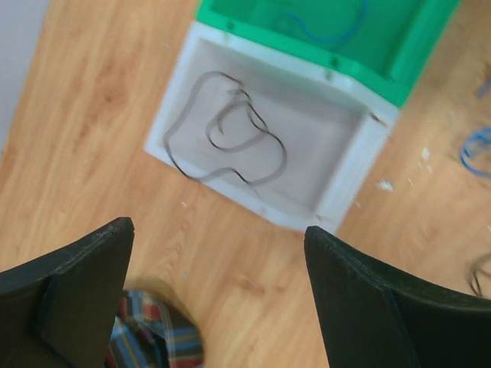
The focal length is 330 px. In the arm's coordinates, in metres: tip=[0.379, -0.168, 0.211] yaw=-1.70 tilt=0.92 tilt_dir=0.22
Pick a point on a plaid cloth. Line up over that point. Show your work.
Plaid cloth: pixel (155, 341)
Spot straight below the gripper: (288, 206)
Offset right in the picture ≈ -0.159 m
Offset up in the picture ≈ -0.167 m
Picture right, in the arm's axes = (cos(yaw), sin(yaw)) = (cos(-1.70), sin(-1.70)) = (-0.129, -0.992)
Picture up, in the arm's axes = (-sin(yaw), cos(yaw)) = (0.992, -0.129)
Move = offset right × picture right + offset up × picture up = -0.159 × (-0.129, -0.992) + (-0.167) × (0.992, -0.129) = (-0.145, 0.179) m
Goal = tip + move = (0.379, -0.168) + (-0.145, 0.179) = (0.234, 0.011) m
Length of the move = √((-0.145)² + 0.179²) = 0.230 m
Lined up before moving (within 0.02 m)? 0.230 ≥ 0.02, so no
